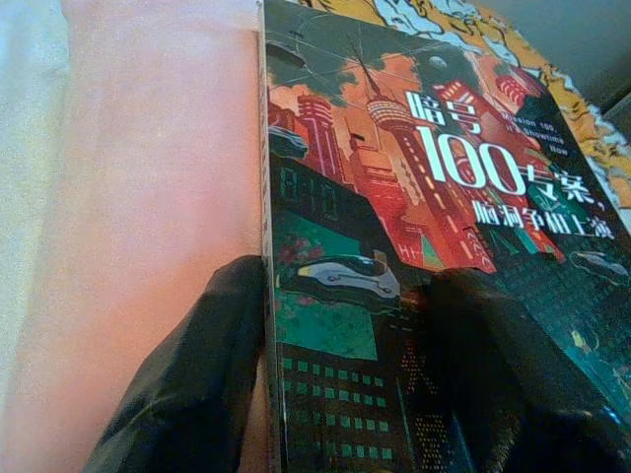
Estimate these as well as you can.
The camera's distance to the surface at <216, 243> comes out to 115 millimetres.
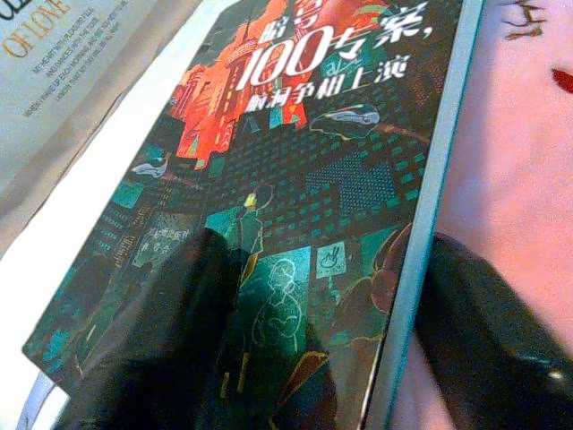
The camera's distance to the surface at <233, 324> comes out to 92 millimetres.
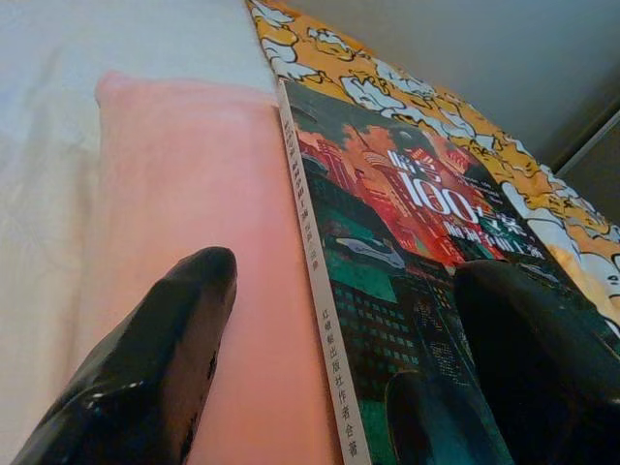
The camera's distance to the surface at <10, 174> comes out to 258 millimetres.
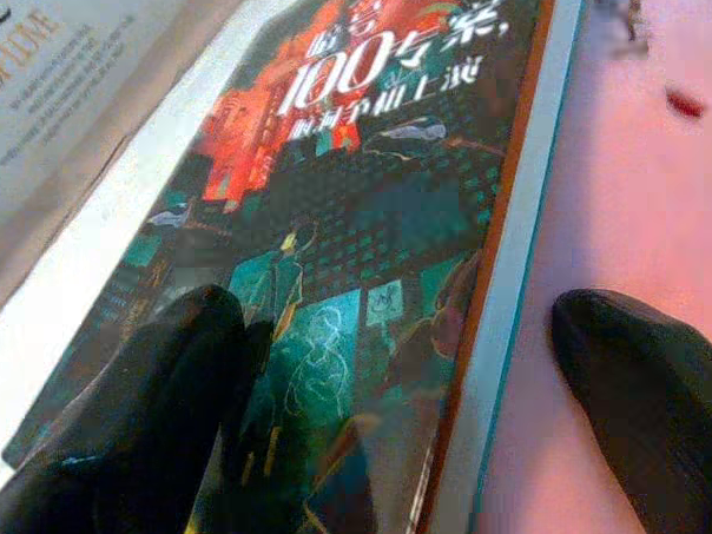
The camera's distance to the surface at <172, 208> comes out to 173 millimetres.
